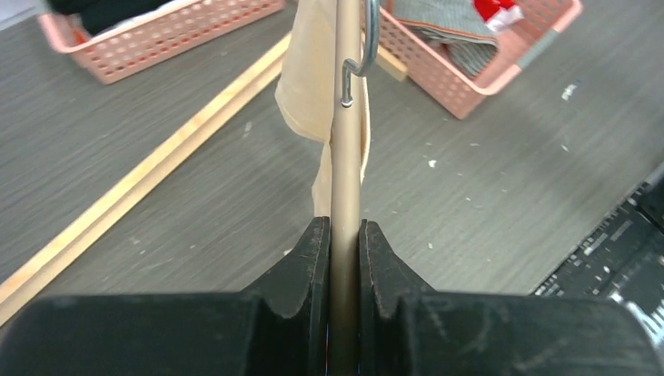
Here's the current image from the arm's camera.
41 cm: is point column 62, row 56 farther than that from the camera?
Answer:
Yep
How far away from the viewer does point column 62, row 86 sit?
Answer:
I'd estimate 52.2 cm.
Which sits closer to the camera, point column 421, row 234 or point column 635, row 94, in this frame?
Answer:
Point column 421, row 234, it seems.
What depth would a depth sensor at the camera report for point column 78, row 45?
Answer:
It's about 44.7 cm away.
